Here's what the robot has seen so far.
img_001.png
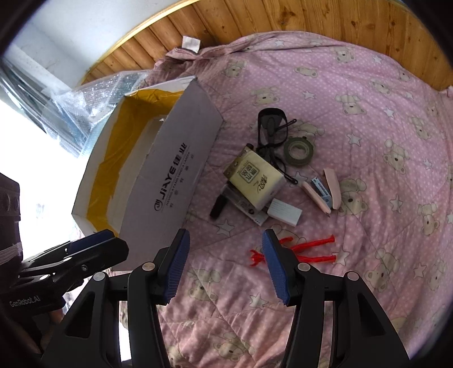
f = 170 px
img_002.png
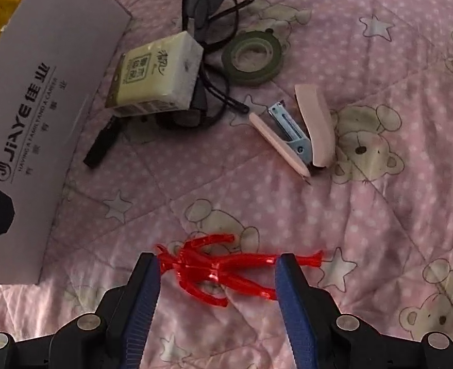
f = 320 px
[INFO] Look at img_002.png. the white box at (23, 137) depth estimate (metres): 0.225
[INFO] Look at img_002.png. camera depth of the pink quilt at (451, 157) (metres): 0.172
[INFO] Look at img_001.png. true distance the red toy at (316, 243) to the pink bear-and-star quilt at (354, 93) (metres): 0.296
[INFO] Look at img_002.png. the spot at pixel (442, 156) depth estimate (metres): 0.174
